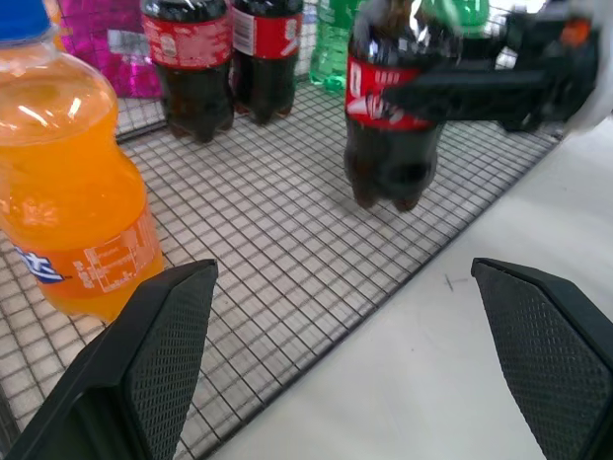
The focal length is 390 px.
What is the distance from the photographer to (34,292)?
223 millimetres

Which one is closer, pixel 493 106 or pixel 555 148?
pixel 493 106

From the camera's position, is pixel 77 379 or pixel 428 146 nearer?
pixel 77 379

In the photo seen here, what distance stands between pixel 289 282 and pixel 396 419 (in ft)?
0.32

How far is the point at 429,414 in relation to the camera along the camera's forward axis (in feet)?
0.64

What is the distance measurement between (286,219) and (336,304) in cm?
7.7

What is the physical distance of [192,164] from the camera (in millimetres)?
317

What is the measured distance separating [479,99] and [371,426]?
0.548ft

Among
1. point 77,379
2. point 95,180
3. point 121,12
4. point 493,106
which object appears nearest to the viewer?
point 77,379

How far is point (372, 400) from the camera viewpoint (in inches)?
7.78

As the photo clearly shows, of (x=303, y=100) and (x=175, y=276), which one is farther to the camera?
(x=303, y=100)

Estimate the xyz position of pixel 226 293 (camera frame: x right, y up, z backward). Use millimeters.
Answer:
(-48, -38, -236)

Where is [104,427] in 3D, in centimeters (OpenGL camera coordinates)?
(-3.1, -3.0, -5.9)

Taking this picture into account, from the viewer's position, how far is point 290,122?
37.2 centimetres

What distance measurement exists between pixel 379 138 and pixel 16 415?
0.23m

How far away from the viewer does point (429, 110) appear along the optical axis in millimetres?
197

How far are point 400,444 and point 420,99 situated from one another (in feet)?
0.55

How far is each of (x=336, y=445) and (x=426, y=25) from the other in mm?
208

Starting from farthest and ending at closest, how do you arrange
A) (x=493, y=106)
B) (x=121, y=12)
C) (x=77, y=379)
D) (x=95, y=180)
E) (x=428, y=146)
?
1. (x=121, y=12)
2. (x=428, y=146)
3. (x=493, y=106)
4. (x=95, y=180)
5. (x=77, y=379)

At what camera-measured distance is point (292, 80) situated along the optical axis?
34.7 centimetres

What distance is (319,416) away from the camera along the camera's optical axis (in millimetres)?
190

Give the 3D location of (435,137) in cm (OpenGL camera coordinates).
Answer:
(7.4, 5.3, -22.4)

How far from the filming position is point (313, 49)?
411 mm
